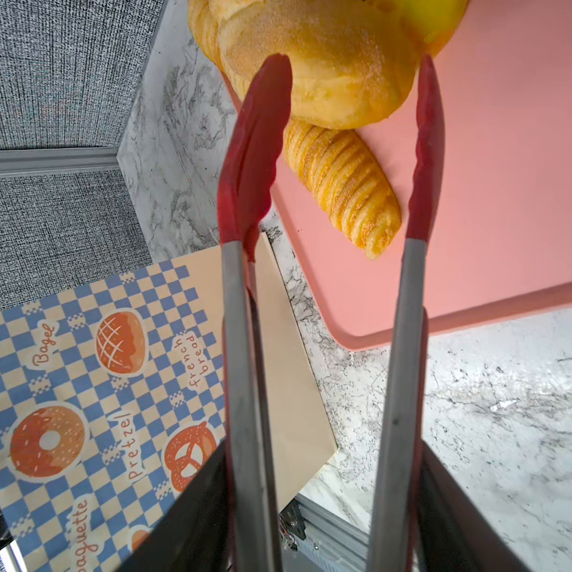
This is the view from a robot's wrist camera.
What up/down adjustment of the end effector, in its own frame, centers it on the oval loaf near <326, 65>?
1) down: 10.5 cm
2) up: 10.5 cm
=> 2
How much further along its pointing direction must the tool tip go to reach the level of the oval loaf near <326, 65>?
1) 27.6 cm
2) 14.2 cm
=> 2
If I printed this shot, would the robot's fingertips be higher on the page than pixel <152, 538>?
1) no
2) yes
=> 2
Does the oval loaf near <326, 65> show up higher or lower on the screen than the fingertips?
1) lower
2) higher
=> 2
